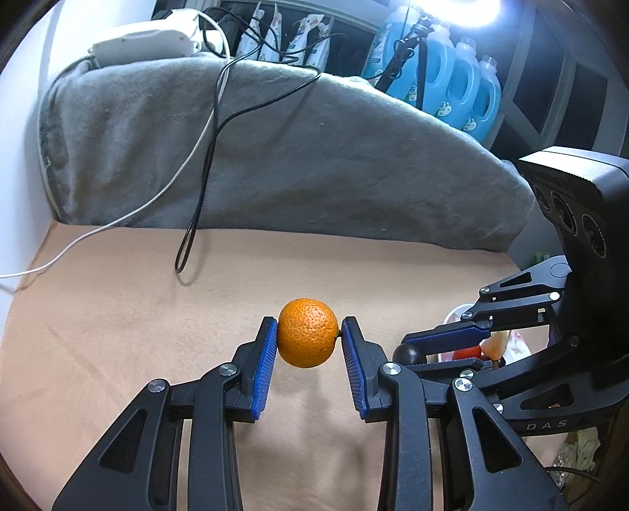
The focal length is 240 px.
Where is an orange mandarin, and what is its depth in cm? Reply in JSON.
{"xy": [308, 332], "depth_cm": 11.0}
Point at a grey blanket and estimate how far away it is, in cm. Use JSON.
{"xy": [274, 157], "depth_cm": 22.6}
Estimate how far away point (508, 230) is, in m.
0.381
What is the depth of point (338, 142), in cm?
22.6
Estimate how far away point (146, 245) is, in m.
0.219
